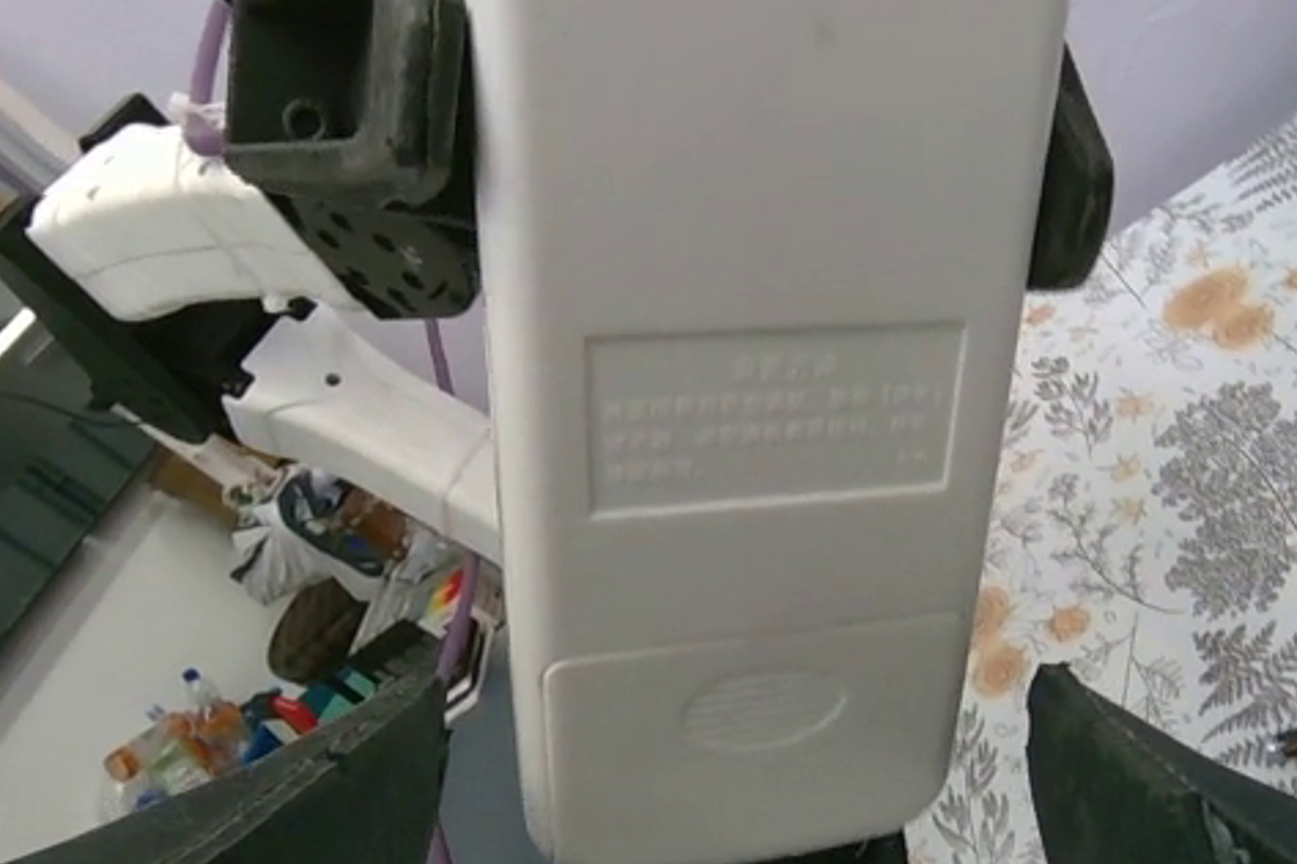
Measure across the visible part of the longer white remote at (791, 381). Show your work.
Actual span: about 5.1 cm
Opposite edges: (494, 381), (1007, 381)
Span in the image = 1007 - 494 = 513 px
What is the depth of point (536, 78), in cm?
8.5
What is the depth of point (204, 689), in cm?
243.0
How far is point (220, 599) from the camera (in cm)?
264.2
